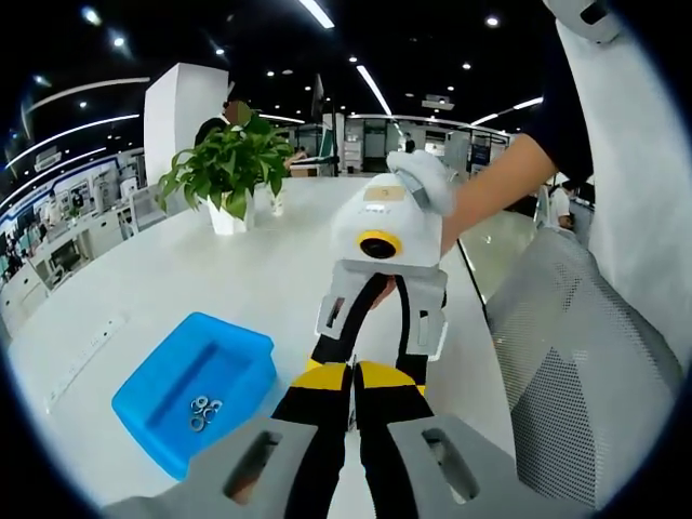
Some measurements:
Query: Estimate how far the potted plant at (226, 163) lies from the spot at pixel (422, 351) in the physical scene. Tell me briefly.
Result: About 50.1 centimetres.
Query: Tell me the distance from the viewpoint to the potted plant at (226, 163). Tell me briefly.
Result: 41.4 centimetres.
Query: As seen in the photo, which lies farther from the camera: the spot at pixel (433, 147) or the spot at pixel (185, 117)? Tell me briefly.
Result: That's the spot at pixel (433, 147).
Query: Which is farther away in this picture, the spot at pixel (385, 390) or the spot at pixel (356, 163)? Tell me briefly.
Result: That would be the spot at pixel (356, 163).
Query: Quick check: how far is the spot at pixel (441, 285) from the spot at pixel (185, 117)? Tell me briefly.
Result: Just about 343.8 centimetres.
